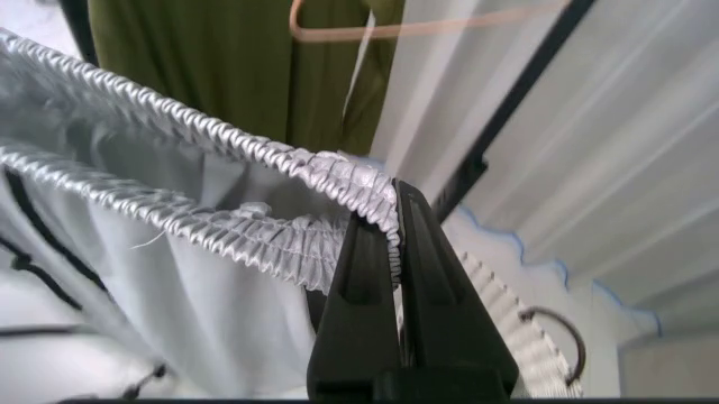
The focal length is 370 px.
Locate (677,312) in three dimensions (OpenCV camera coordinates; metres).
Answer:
(1.158, 0.405, 1.300)

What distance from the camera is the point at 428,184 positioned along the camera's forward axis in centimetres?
134.5

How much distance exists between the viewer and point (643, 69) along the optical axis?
2.828ft

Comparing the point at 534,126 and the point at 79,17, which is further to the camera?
the point at 534,126

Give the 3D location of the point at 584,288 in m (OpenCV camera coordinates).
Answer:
(0.862, 0.334, 1.370)

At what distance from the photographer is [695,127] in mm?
858

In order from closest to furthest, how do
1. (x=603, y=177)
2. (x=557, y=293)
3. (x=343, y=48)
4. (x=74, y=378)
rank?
(x=343, y=48), (x=74, y=378), (x=603, y=177), (x=557, y=293)

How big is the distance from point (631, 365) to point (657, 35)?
103.0cm

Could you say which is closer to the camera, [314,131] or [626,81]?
[314,131]

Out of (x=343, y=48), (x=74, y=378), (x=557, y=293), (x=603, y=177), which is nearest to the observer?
(x=343, y=48)

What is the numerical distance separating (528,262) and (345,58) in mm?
1110

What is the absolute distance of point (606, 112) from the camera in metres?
0.959

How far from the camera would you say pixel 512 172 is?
1208 mm

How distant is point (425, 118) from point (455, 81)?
14.2 cm

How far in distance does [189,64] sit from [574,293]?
1.451 m

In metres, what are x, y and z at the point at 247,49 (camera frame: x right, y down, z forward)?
(-0.152, -0.210, 0.507)

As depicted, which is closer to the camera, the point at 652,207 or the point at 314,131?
the point at 314,131

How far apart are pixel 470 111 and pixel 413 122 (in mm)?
173

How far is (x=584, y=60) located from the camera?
0.907 m

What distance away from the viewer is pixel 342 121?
0.717 meters

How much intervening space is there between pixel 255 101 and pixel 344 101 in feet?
0.580

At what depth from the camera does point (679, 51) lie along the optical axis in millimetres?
811

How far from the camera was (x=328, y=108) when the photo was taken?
0.666 metres
